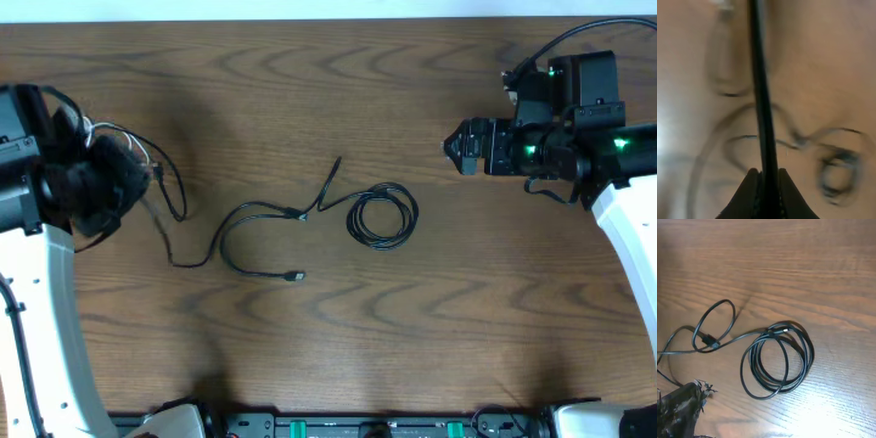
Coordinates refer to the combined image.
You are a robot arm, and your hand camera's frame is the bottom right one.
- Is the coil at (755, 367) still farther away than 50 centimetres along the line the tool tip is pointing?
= No
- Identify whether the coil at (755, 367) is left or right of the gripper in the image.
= left
